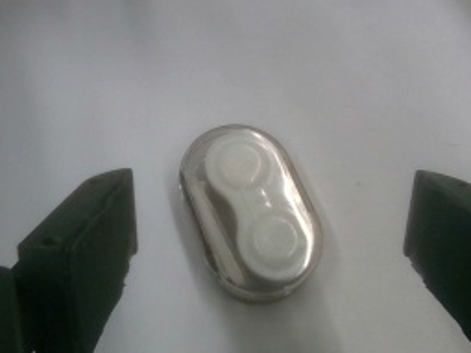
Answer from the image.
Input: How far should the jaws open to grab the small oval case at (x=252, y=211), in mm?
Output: 40 mm
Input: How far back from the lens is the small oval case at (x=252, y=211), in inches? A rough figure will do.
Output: 5 in
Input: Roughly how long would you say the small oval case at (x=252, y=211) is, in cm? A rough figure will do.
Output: 7 cm
